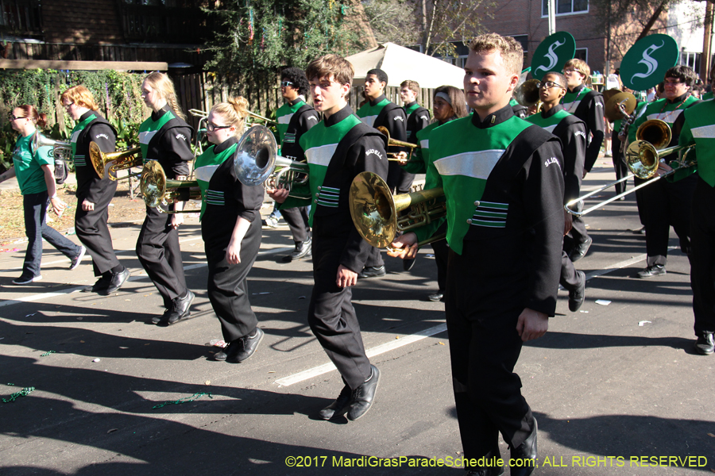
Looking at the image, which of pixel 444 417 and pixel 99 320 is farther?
pixel 99 320

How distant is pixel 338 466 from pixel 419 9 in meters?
24.0

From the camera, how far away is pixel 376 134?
3545 millimetres

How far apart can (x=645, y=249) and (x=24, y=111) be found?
772 cm

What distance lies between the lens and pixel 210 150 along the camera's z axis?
178 inches

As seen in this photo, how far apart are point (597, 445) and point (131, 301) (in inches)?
184

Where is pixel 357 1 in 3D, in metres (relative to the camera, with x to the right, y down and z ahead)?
(0.01, -7.42, 18.69)

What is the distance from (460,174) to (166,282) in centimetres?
362

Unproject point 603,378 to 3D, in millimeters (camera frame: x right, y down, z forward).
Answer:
(1688, 963, 4086)

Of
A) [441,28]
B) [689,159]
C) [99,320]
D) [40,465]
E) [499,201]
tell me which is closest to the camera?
[499,201]

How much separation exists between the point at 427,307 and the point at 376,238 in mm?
3034

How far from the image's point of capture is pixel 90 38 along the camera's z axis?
18.4 m

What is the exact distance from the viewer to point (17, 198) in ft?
38.9

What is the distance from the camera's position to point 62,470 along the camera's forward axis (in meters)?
3.17

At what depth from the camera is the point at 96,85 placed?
14.8 m

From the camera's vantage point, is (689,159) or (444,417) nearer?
(444,417)

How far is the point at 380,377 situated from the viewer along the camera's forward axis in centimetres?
416

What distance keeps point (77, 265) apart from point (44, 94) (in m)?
8.55

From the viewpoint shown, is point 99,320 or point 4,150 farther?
point 4,150

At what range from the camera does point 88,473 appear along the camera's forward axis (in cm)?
313

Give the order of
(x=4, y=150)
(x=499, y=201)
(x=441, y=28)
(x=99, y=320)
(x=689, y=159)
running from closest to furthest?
(x=499, y=201), (x=689, y=159), (x=99, y=320), (x=4, y=150), (x=441, y=28)

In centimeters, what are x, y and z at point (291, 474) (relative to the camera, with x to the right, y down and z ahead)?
(-34, 123, 308)

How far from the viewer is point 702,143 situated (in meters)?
4.14
